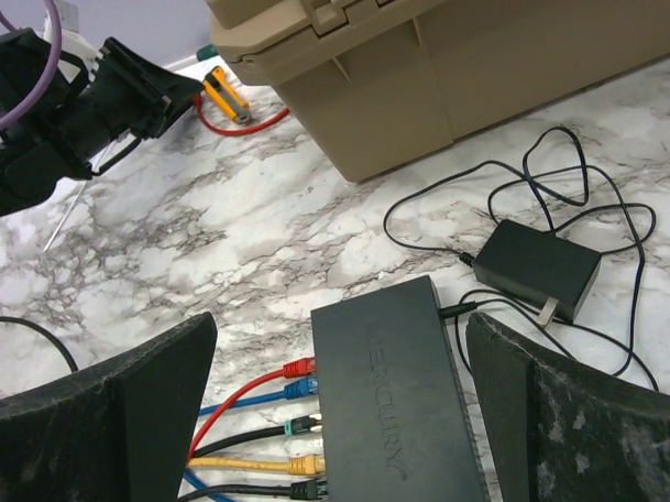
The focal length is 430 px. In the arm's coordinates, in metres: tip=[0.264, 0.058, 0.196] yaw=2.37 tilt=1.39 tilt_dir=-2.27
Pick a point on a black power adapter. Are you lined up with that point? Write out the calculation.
Black power adapter: at (526, 263)
Going straight down, the gripper lands at: (443, 408)
Gap right in the image ≈ 0.068 m
Gap up in the image ≈ 0.087 m
Image right, in the arm's axes = (cos(yaw), sin(yaw)) = (cos(2.37), sin(2.37)) = (-0.717, 0.697)
Image up, in the arm's axes = (-sin(yaw), cos(yaw)) = (-0.697, -0.717)
Move = gap right × image right + gap up × image up = 0.068 × (-0.717, 0.697) + 0.087 × (-0.697, -0.717) = (-0.109, -0.015) m
New position = tip + move = (0.264, 0.058) + (-0.109, -0.015) = (0.155, 0.043) m
Length of the move = √((-0.109)² + (-0.015)²) = 0.110 m
Lined up (within 0.02 m)? 0.110 ≥ 0.02, so no
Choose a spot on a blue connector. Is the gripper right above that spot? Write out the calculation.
Blue connector: at (301, 388)
Going straight down, the gripper lands at: (443, 408)
Gap right in the image ≈ -0.108 m
Gap up in the image ≈ 0.025 m
Image right, in the arm's axes = (cos(yaw), sin(yaw)) = (cos(2.37), sin(2.37)) = (-0.717, 0.697)
Image up, in the arm's axes = (-sin(yaw), cos(yaw)) = (-0.697, -0.717)
Move = gap right × image right + gap up × image up = -0.108 × (-0.717, 0.697) + 0.025 × (-0.697, -0.717) = (0.060, -0.093) m
New position = tip + move = (0.264, 0.058) + (0.060, -0.093) = (0.324, -0.035) m
Length of the move = √(0.060² + (-0.093)²) = 0.111 m
Lined up (within 0.02 m)? 0.111 ≥ 0.02, so no
